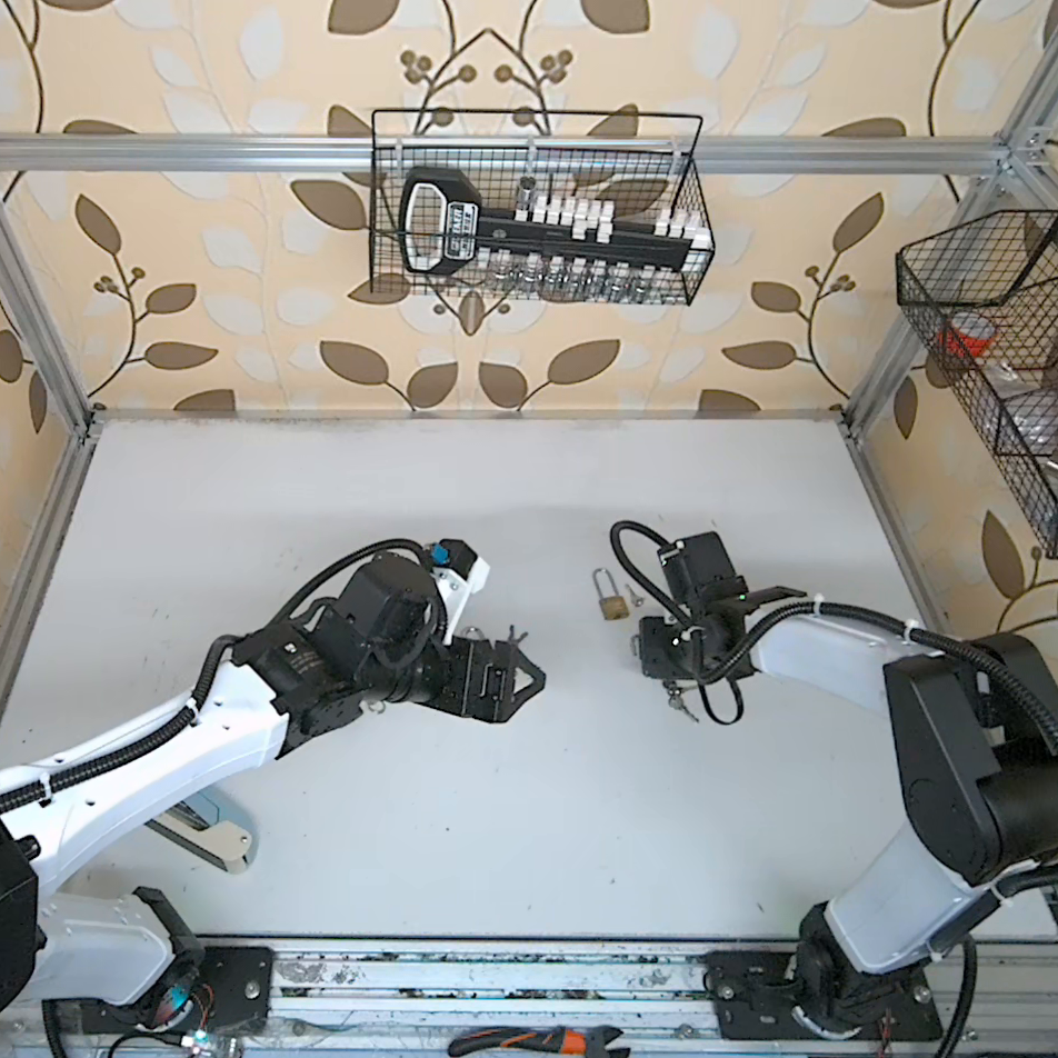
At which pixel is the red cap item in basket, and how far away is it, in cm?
(969, 331), 88.5 cm
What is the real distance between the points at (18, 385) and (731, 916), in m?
1.08
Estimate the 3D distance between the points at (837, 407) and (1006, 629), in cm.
42.0
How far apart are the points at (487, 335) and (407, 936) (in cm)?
75.8
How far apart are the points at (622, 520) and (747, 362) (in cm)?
48.3
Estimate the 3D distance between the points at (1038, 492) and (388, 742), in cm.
66.6
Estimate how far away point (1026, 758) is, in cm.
48.9
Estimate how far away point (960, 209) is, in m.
1.00
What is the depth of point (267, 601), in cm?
70.6
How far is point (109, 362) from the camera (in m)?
1.21
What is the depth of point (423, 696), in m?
0.68
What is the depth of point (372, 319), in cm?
113.3
